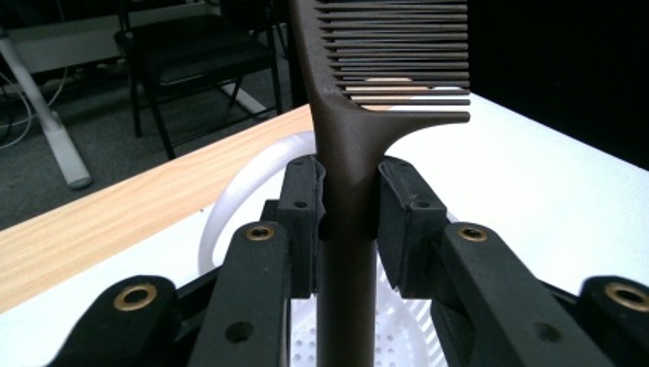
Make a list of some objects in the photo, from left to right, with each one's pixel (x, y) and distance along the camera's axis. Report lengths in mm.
black folding chair: [172, 58], 950 mm
white plastic basket: [404, 331], 216 mm

